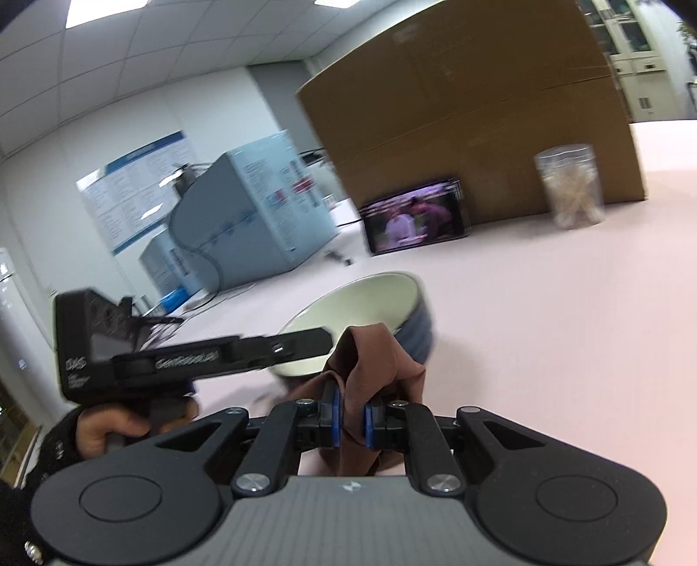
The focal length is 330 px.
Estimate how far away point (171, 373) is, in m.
0.17
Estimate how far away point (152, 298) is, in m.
2.40
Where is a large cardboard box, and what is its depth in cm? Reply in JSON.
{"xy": [465, 89], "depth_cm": 29.3}
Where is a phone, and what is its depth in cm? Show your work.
Pixel: (424, 215)
Edge pixels: (407, 189), (421, 245)
Span in the image = √((421 - 407)² + (245 - 189)²) = 58 px
True span ≈ 7.9 cm
Distance from the camera = focal length · true span / span in the image = 330 · 7.9 / 58 = 44.9 cm
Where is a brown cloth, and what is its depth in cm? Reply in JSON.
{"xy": [369, 362], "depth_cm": 11.4}
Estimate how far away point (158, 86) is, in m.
2.33
